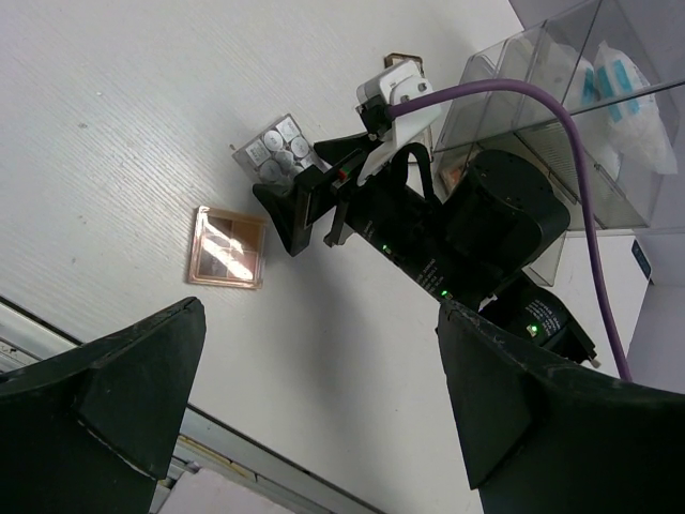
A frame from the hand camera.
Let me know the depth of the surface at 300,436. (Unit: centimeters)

About 42.7 cm.

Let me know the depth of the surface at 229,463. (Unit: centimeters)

About 39.3 cm.

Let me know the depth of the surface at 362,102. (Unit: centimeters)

About 27.2 cm.

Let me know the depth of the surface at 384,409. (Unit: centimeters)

About 49.1 cm.

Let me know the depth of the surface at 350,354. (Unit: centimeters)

About 46.4 cm.

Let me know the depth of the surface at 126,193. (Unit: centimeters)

About 34.0 cm.

